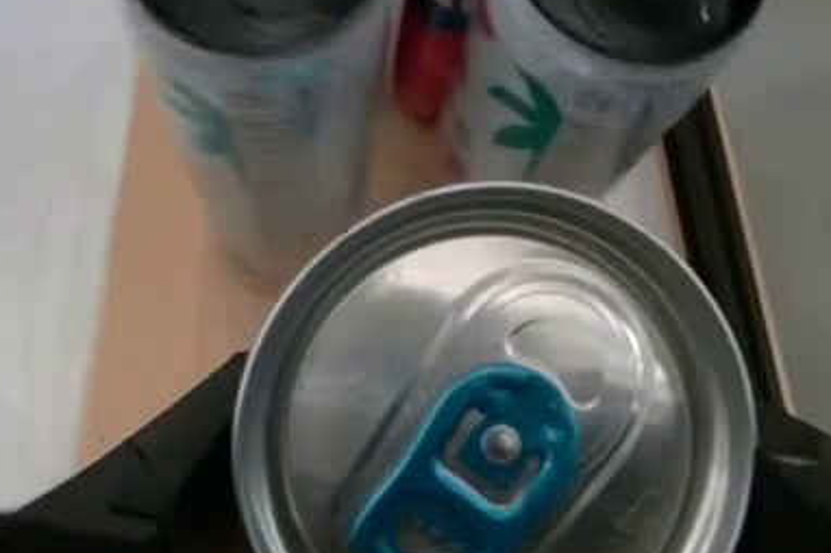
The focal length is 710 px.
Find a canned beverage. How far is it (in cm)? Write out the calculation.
Location: (497, 416)
Edges: (233, 424), (753, 424)
Span in pixels = 753 - 233 = 520 px
Physical span ≈ 5.5 cm
Distance = focal length * physical span / span in pixels = 710 * 5.5 / 520 = 7.5 cm
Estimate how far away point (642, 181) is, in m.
0.356
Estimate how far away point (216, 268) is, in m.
0.276
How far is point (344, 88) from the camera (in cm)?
14.9
